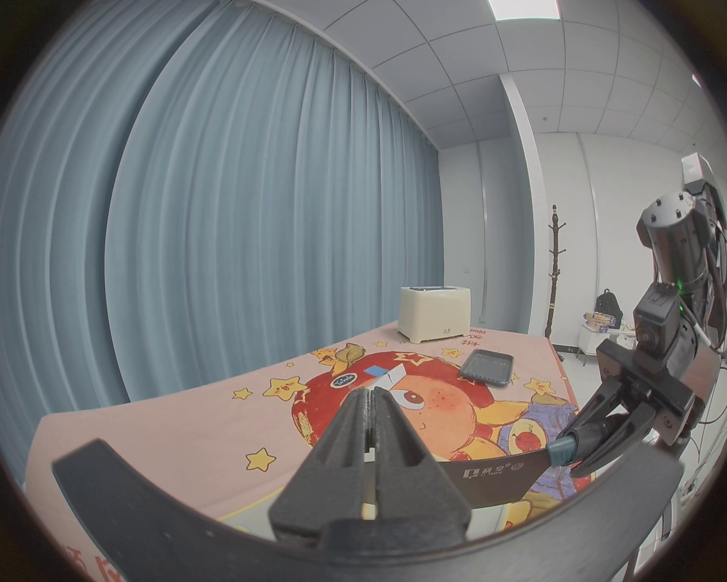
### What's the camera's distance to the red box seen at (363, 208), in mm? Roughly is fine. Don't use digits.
not in frame

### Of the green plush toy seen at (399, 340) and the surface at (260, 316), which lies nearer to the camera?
not visible

### Find a dark plate and give the pixel.
(488, 366)

